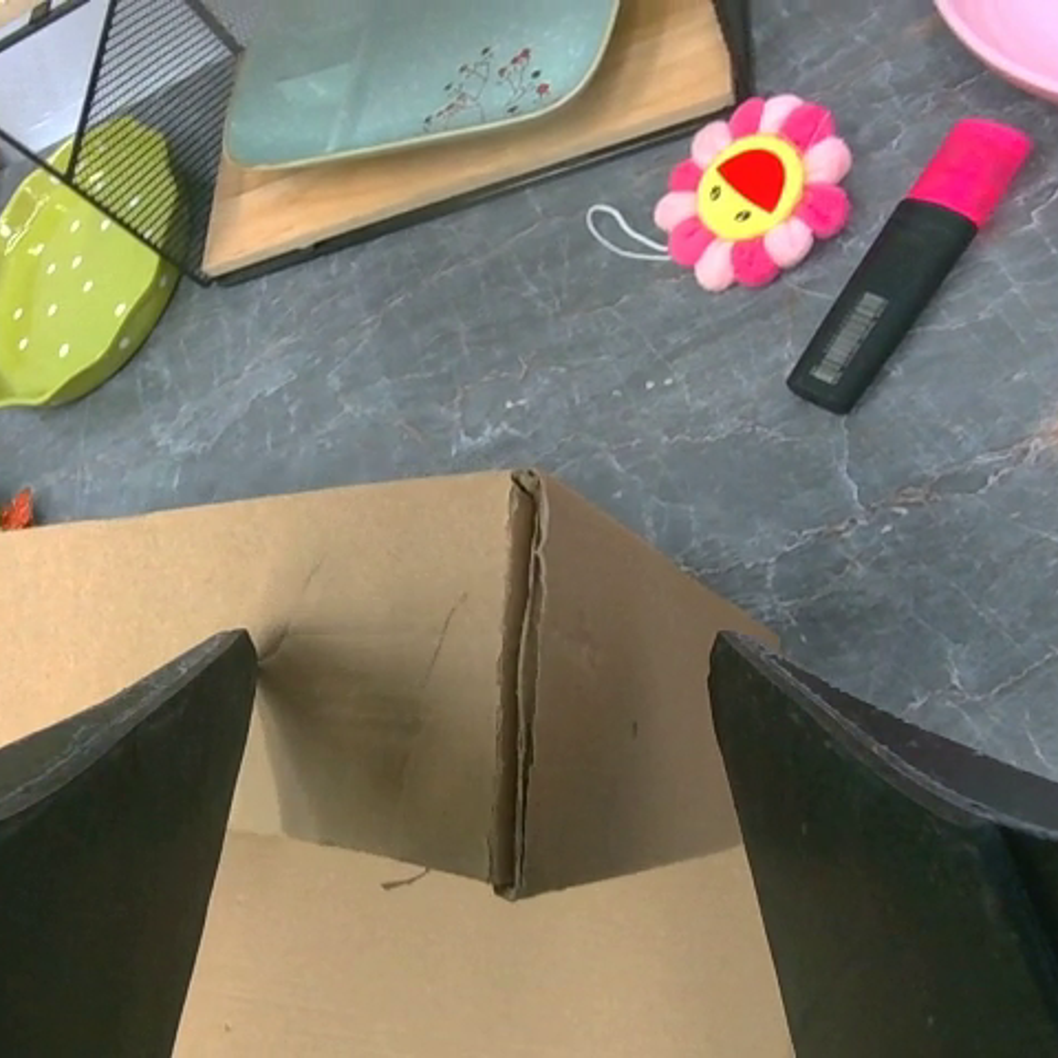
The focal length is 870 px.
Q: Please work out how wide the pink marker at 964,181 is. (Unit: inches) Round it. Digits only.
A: 1
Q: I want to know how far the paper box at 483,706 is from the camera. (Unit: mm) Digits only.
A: 127
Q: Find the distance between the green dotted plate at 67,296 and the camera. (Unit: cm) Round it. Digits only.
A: 53
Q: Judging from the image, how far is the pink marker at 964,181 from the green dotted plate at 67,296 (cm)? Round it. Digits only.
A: 49
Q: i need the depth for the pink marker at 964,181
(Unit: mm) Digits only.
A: 276
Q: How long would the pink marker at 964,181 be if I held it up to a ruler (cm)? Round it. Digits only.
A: 11
